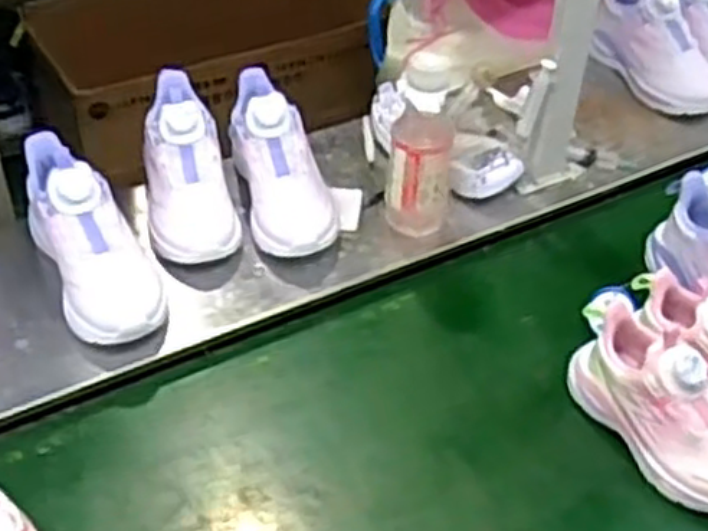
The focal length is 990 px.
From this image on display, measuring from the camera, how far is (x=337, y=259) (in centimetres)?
98.7

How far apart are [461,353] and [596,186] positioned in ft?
0.96

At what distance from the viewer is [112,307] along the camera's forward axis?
0.87 metres

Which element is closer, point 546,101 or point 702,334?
point 702,334

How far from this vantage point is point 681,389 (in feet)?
2.64

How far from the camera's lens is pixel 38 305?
94.7 centimetres

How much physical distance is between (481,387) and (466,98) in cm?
32.6

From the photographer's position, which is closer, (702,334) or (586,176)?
(702,334)

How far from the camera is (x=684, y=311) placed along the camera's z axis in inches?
34.94

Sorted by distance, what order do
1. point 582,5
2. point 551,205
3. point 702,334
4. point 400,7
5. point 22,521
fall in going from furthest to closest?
1. point 400,7
2. point 551,205
3. point 582,5
4. point 702,334
5. point 22,521

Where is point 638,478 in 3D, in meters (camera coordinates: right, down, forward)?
(0.244, 0.183, 0.842)

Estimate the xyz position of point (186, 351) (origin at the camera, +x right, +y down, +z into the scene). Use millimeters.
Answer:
(-153, 79, 913)

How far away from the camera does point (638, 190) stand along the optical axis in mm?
1118

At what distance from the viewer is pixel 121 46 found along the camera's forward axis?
217.4 cm

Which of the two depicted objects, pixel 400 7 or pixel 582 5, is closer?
pixel 582 5

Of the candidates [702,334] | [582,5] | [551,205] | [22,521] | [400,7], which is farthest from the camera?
[400,7]

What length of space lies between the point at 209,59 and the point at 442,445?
1.57m

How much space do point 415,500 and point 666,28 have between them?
0.71 metres

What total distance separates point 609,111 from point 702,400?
53.3 centimetres

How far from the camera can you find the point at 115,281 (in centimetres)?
88.8

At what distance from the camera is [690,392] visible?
0.81 metres

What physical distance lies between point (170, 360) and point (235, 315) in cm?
7.9

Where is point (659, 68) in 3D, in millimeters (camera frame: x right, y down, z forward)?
(390, -251, 1238)
